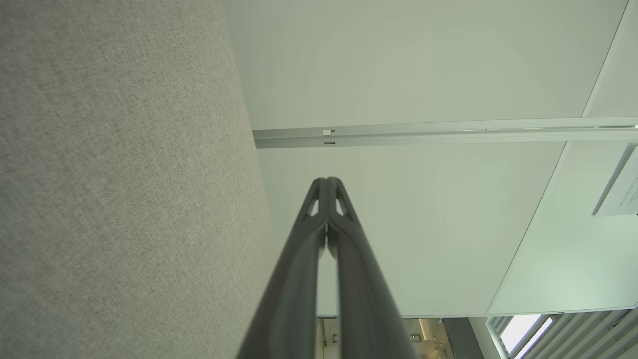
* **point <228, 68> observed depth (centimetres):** 32
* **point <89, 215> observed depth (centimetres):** 13
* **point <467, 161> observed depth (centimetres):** 75
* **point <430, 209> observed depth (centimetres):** 86
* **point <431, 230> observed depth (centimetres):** 91
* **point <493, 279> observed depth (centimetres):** 102
